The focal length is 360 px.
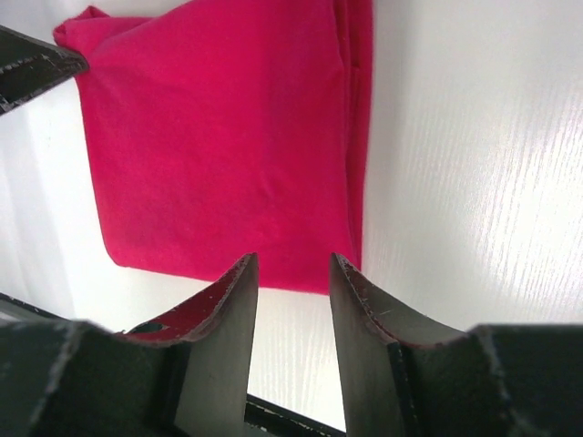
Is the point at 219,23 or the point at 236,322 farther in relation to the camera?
the point at 219,23

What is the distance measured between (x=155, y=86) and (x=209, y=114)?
0.171 feet

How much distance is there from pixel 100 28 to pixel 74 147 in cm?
12.7

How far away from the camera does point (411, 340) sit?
0.206ft

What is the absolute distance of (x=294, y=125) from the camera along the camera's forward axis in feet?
0.780

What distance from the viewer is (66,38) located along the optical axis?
0.299 metres

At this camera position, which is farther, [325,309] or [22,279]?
[22,279]

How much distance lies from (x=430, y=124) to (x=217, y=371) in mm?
201

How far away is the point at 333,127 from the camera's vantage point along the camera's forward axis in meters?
0.227

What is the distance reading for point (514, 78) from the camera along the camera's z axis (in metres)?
0.197

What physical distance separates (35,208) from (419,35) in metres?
0.442

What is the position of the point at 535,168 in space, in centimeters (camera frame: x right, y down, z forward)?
(14.0, -3.0, 20.6)

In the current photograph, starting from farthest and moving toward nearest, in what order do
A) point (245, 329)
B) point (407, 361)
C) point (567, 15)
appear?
point (567, 15) > point (245, 329) > point (407, 361)

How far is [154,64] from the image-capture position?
0.858 ft

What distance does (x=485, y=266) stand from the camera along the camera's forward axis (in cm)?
23.2

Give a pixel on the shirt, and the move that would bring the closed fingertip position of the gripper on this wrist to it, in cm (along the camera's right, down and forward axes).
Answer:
[219, 137], offset (-5.5, -7.9, 11.4)

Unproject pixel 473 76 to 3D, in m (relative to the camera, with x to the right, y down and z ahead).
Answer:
(0.103, -0.084, 0.205)

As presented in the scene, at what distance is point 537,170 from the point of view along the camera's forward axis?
0.205 m
